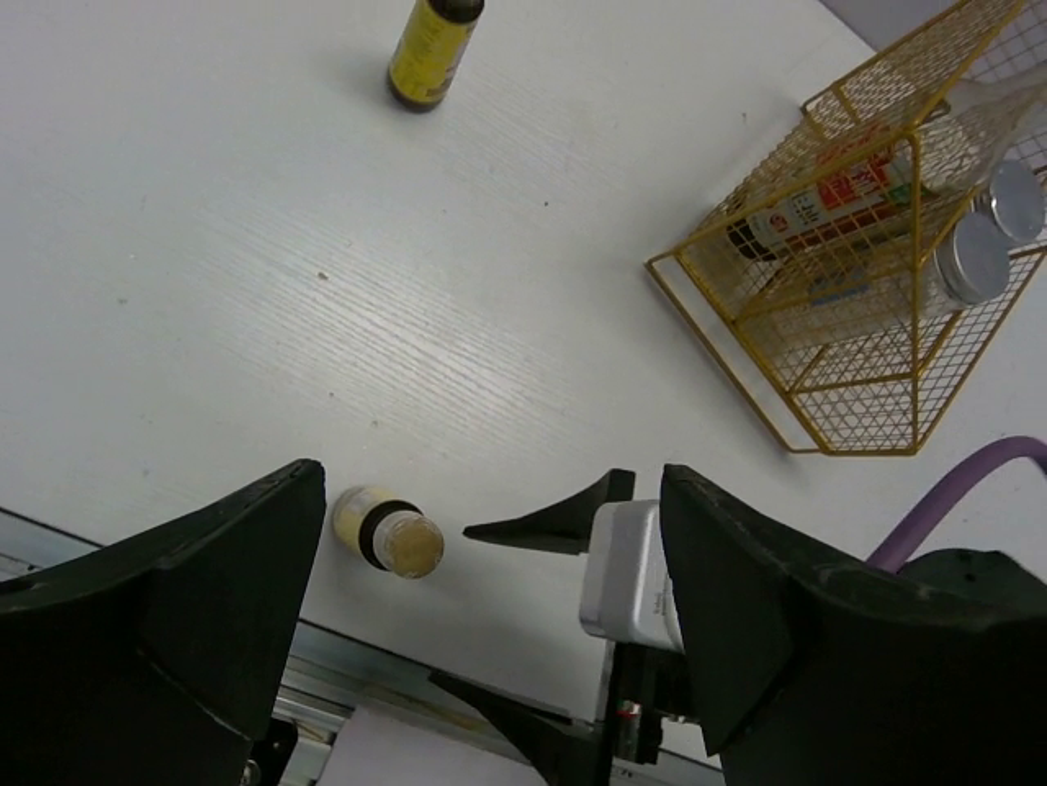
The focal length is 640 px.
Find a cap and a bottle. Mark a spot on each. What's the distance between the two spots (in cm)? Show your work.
Cap: at (972, 261), depth ≈ 39.5 cm
Bottle: at (437, 31), depth ≈ 38.1 cm
Offset across the image ≈ 35.7 cm
Depth offset = 39.5 − 38.1 = 1.4 cm
Total distance = √(offset across the image² + depth offset²) = √(35.7² + 1.4²) = 35.7 cm
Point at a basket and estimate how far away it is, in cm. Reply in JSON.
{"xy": [830, 307], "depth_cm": 45.6}
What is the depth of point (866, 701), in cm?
6.0
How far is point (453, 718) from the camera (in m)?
0.442
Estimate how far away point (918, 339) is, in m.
0.388
